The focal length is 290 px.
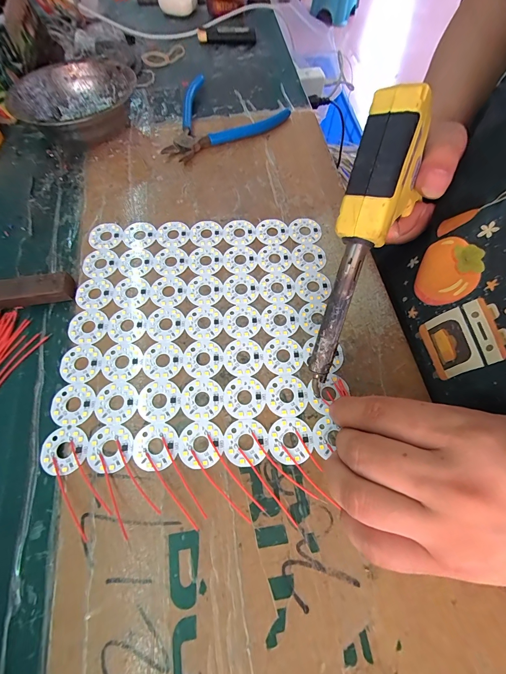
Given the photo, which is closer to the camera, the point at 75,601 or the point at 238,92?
the point at 75,601

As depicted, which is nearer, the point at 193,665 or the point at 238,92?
the point at 193,665

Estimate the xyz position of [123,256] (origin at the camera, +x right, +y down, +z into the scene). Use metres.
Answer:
(-0.116, -0.072, 0.261)

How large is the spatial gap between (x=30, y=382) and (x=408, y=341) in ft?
0.960

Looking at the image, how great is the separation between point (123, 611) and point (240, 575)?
6.8 cm

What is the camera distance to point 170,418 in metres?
0.207

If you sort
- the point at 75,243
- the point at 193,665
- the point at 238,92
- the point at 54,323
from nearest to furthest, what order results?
the point at 193,665 → the point at 54,323 → the point at 75,243 → the point at 238,92

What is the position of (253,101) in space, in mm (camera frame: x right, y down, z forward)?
(1, -291, 362)

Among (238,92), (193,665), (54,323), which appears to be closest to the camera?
(193,665)

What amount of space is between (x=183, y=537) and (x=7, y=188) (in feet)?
1.195

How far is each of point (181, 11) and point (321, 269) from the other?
0.507 m

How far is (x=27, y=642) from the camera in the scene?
163mm

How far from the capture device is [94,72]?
334 mm

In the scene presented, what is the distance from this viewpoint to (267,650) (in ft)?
0.524

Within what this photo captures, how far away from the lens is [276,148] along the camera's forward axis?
1.065 feet

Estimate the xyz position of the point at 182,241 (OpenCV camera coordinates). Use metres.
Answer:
(-0.065, -0.087, 0.268)

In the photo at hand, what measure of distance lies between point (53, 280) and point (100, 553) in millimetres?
199

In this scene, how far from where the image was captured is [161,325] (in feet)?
0.774

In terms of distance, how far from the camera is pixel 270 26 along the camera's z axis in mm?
434

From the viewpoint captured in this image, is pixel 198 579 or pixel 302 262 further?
pixel 302 262

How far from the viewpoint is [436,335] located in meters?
0.203

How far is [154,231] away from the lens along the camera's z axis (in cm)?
27.2
